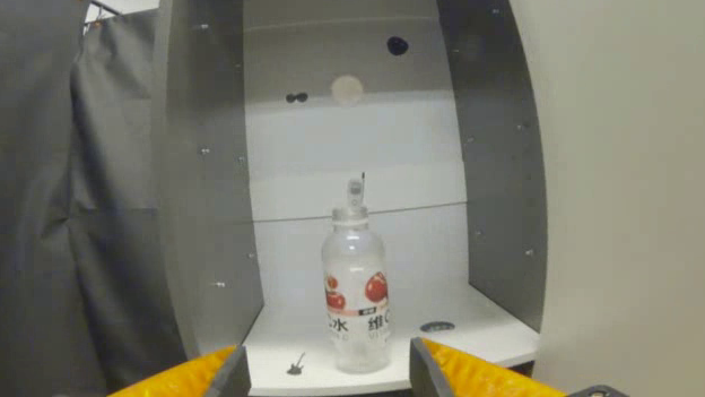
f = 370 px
> The surface at [198, 158] and the surface at [231, 43]: which of them is farther from the lens?
The surface at [231, 43]
> The surface at [616, 190] and the surface at [444, 9]: which of them is farther from the lens?
The surface at [444, 9]
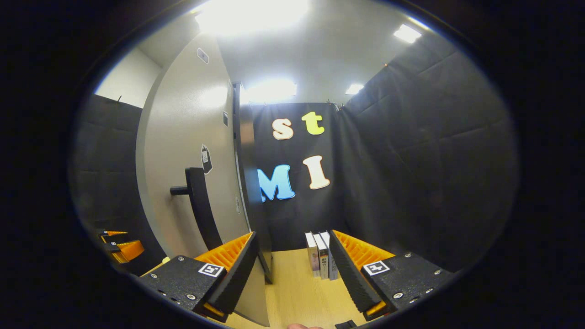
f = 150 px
> The surface at [262, 107] and the surface at [371, 212]: which of them is farther from the lens?
The surface at [262, 107]
> The surface at [374, 176] and the surface at [325, 193]: which of them is farther from the lens?
The surface at [325, 193]
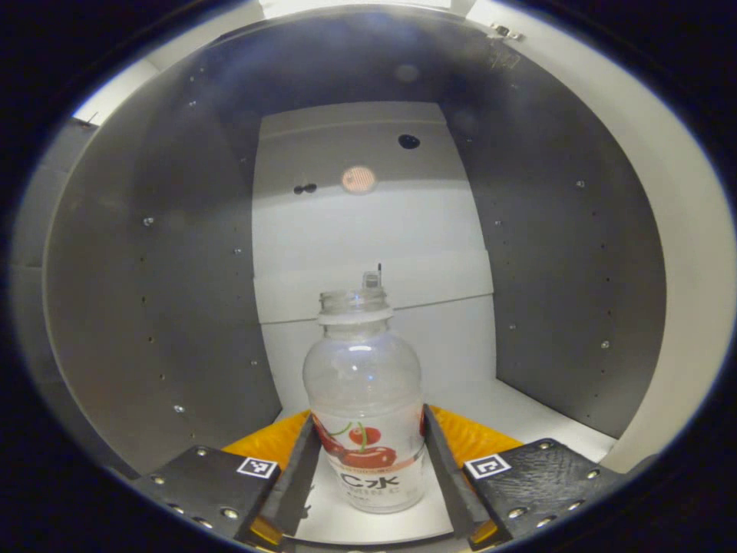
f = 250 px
> The surface at [492, 233] and the surface at [199, 422]: which of them is farther from the lens?
The surface at [492, 233]
> The surface at [400, 108] and the surface at [456, 104]: which of them is farther from the lens?
The surface at [400, 108]
